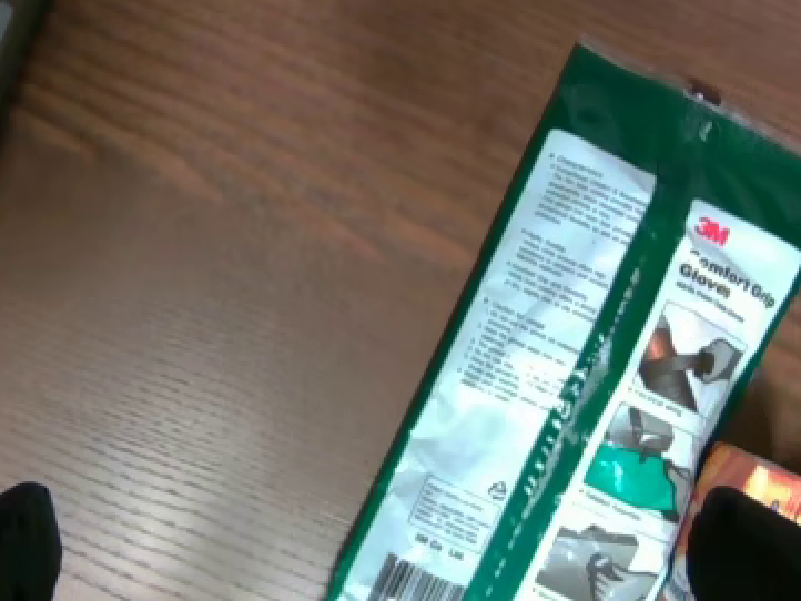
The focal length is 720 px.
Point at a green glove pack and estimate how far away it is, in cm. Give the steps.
Position in the image: (666, 214)
Edges: (438, 350), (694, 466)
Size in the image = √((694 - 438)² + (466 - 350)²) = 281 px
True size ≈ 12.1 cm
Depth = focal length × true size / size in the image = 720 × 12.1 / 281 = 31.0 cm
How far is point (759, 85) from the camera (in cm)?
32.3
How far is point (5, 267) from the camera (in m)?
0.31
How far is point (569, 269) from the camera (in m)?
0.31
